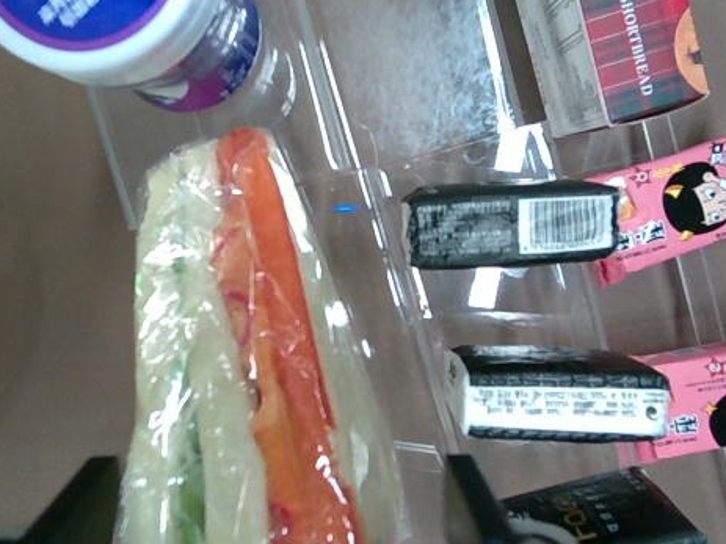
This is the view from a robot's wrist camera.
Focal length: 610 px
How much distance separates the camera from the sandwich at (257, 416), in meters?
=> 0.135 m or so.
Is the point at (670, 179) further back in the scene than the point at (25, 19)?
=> Yes.
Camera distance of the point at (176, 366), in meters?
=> About 0.145 m.
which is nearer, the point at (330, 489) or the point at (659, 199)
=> That would be the point at (330, 489).
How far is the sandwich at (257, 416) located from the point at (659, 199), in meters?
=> My estimate is 0.237 m.
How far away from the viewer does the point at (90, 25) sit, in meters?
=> Depth: 0.117 m.
